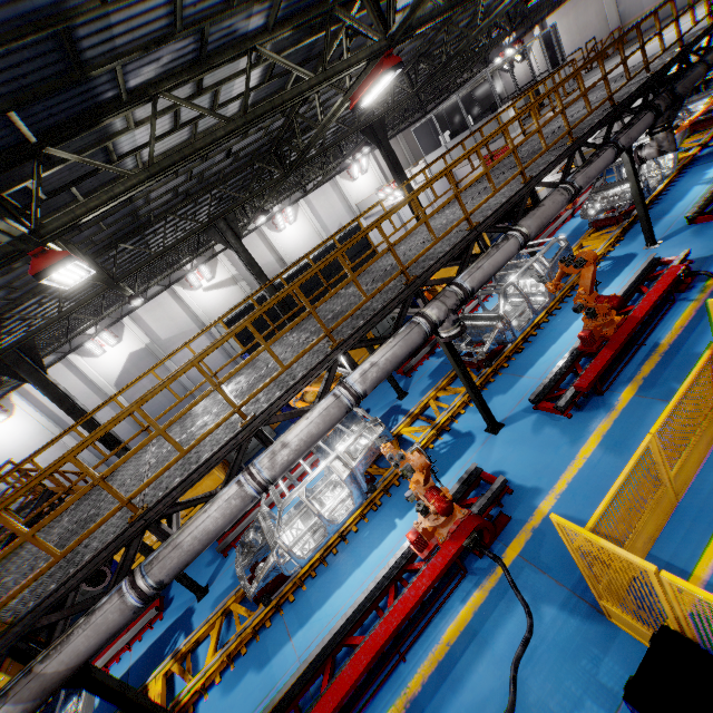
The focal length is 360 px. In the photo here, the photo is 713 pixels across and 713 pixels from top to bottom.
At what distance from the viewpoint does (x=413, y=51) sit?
47.5 ft

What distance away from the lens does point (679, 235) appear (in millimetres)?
10531

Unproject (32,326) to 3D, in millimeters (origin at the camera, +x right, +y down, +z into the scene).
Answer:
(-14043, -1281, 15469)

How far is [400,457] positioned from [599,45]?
30.2 meters

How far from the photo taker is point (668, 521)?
5195 millimetres

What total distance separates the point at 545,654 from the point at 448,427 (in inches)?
200

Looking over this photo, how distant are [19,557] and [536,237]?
63.6ft

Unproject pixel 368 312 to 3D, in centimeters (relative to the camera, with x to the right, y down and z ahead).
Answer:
(23, -85, 692)

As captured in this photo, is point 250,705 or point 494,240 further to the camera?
point 494,240

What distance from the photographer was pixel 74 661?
180 inches

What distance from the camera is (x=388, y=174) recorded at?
33.1m

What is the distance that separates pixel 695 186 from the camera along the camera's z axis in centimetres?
1221

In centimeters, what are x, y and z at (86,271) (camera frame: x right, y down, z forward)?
(-498, -157, 657)

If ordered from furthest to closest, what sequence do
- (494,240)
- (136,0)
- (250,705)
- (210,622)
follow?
1. (494,240)
2. (210,622)
3. (250,705)
4. (136,0)

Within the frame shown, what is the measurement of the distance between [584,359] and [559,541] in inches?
186

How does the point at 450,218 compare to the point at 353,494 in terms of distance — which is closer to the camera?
the point at 353,494

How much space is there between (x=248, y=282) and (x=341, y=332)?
77.9 ft

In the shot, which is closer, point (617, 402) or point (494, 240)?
point (617, 402)

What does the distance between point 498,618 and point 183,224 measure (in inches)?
692

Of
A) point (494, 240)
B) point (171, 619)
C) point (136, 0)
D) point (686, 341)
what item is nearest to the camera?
point (136, 0)

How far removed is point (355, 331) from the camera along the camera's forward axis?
6512 mm

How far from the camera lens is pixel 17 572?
6.29m

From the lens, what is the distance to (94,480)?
16.3ft
